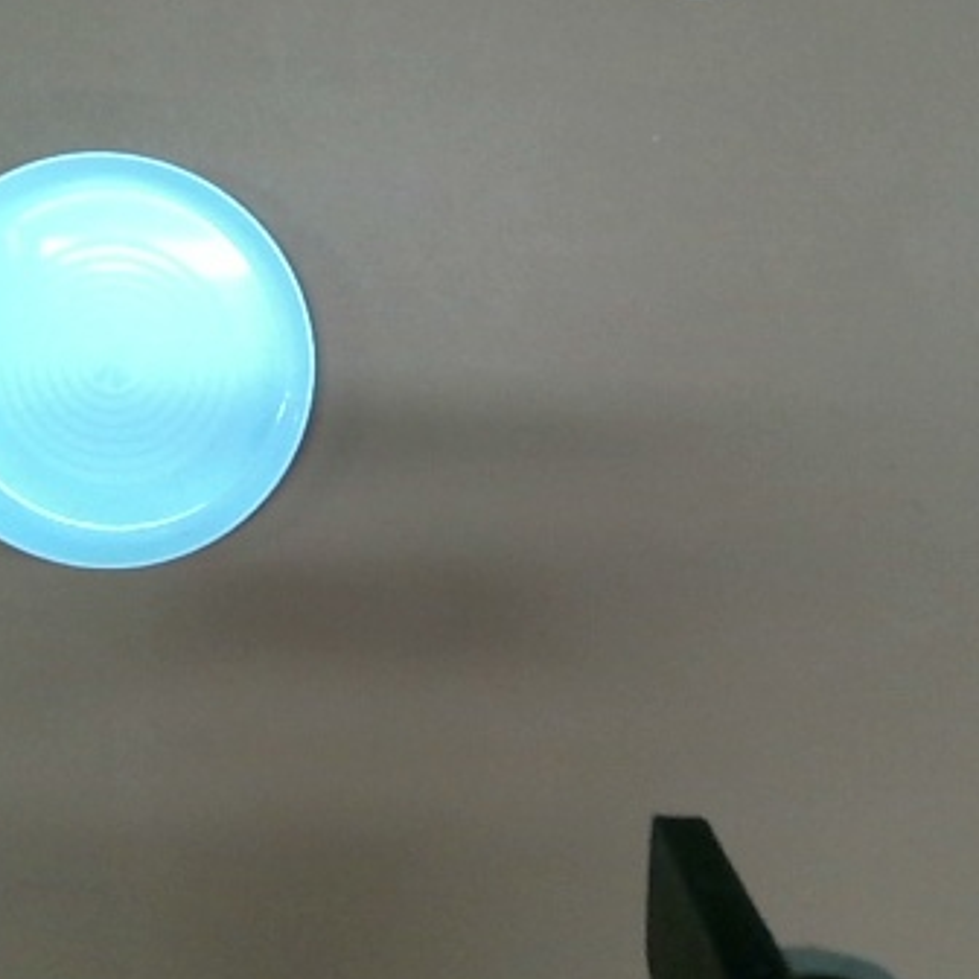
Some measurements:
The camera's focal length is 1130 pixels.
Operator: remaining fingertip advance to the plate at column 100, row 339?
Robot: Roughly 35.8 cm.
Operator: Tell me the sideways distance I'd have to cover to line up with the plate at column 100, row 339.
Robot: Roughly 12.3 cm to the left for the plate at column 100, row 339.
